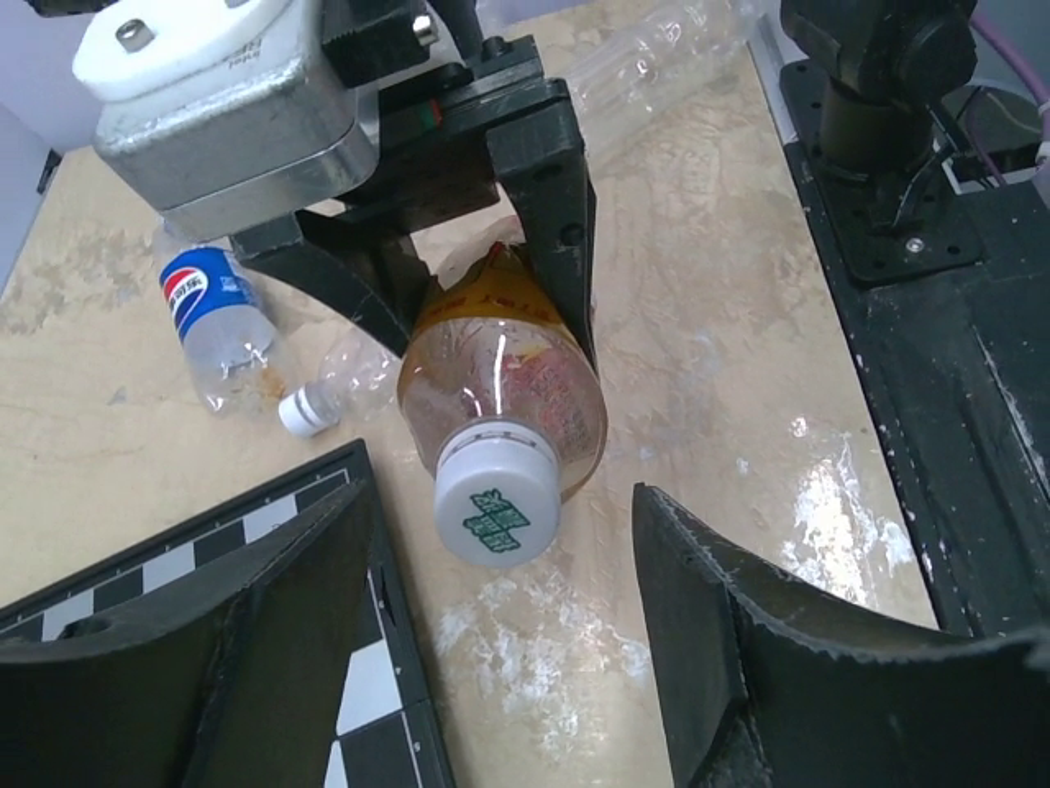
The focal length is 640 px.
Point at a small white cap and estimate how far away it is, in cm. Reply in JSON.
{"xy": [301, 419], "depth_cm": 40.8}
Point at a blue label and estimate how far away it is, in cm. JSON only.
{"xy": [199, 279], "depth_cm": 45.1}
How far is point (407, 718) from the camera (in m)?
0.313
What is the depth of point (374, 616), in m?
0.340
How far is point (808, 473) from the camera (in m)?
0.338
